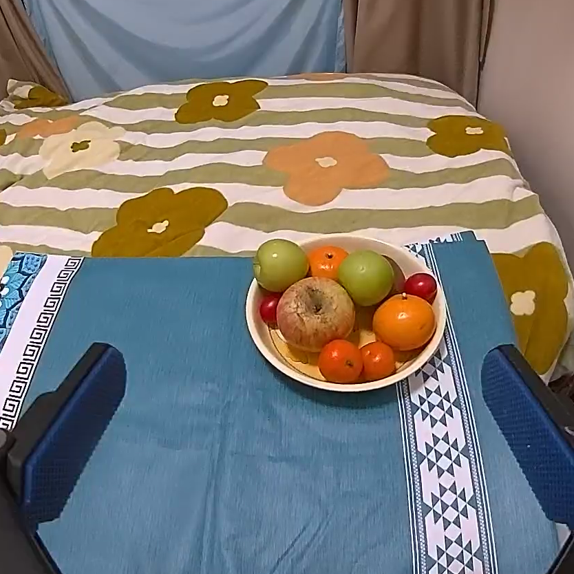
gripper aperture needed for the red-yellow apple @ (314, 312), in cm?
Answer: 7.2 centimetres
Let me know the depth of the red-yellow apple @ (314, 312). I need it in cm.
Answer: 37.5 centimetres
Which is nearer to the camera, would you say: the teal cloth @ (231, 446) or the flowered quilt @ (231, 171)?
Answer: The teal cloth
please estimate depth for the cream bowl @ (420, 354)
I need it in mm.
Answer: 380 millimetres
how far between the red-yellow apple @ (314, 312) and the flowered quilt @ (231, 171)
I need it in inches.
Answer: 26.0 inches
